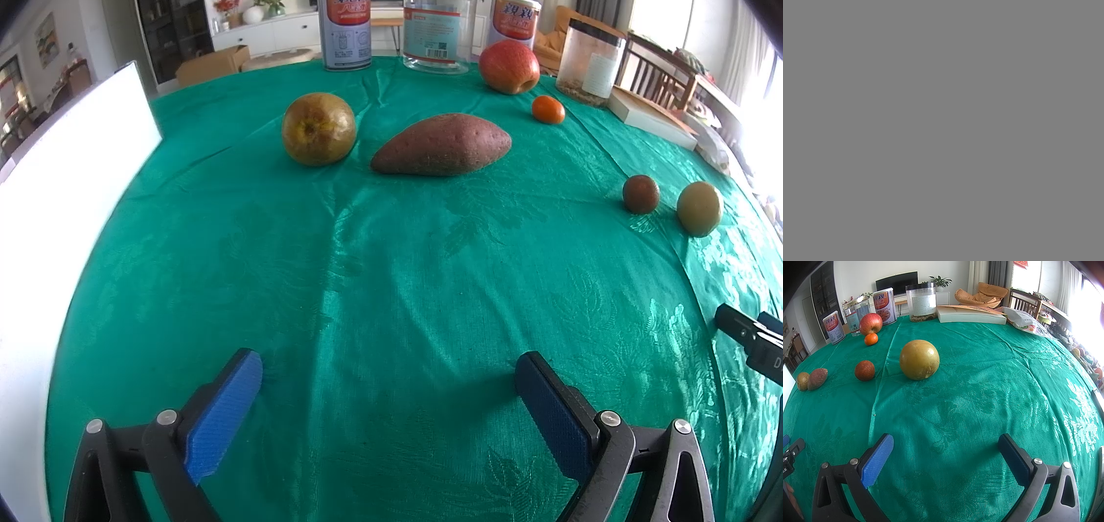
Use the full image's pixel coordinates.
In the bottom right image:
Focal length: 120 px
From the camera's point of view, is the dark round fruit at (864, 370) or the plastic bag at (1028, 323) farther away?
plastic bag
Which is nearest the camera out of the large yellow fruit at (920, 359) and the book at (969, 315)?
large yellow fruit
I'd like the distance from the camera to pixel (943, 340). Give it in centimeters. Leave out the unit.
21.4
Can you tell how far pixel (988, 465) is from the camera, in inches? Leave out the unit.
3.7
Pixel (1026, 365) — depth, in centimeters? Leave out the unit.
17.8
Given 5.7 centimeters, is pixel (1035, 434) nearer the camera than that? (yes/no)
No
